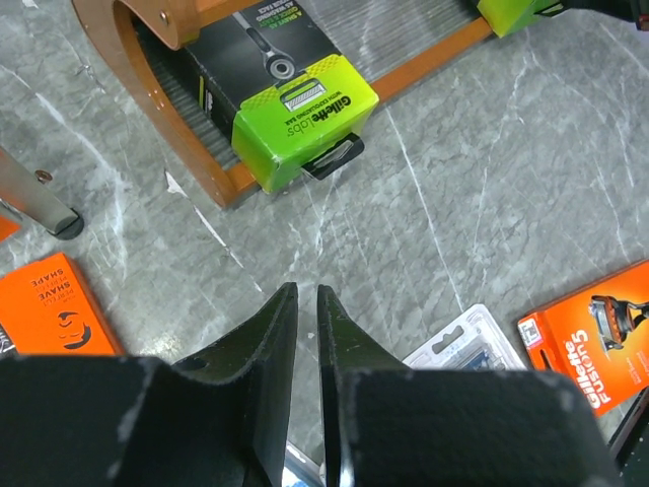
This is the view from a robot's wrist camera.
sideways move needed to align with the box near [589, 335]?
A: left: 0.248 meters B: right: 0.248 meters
B
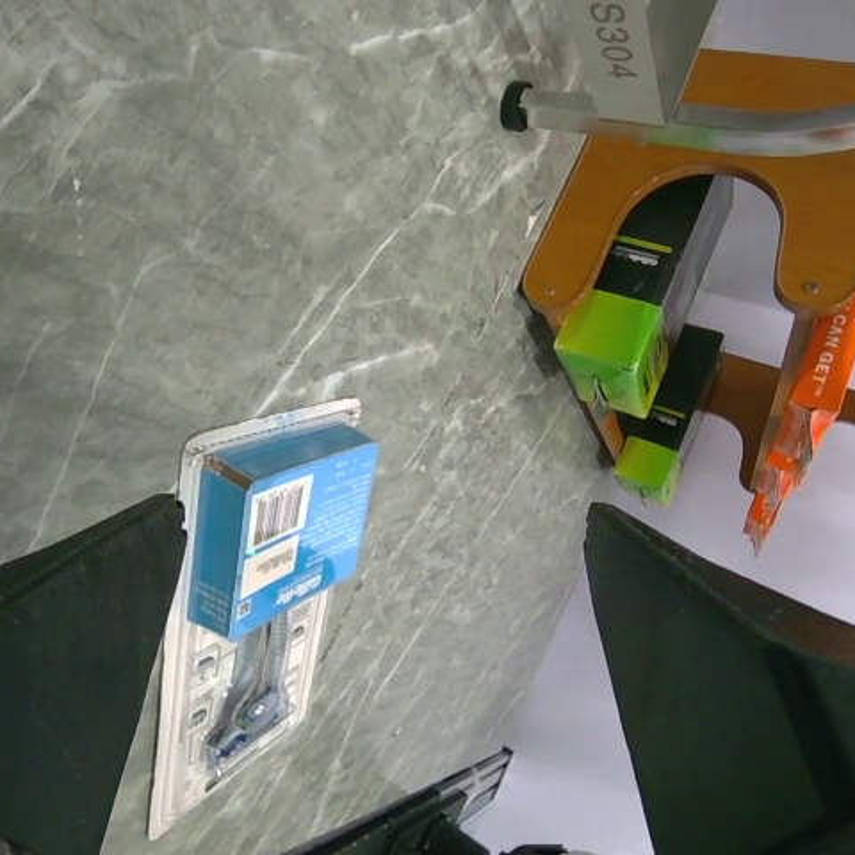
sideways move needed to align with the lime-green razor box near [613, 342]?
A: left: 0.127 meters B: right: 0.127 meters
B
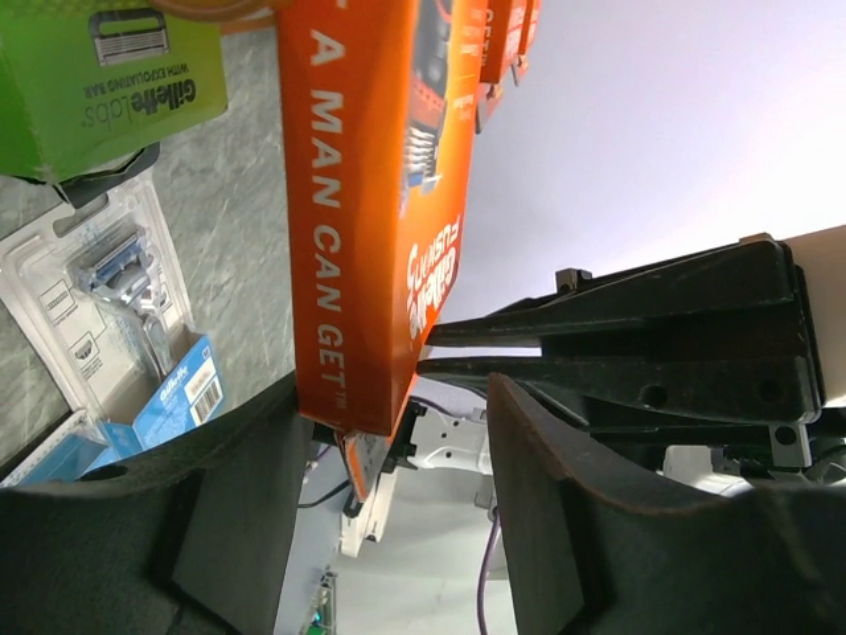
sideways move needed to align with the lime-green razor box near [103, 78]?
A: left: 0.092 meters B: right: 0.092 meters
A
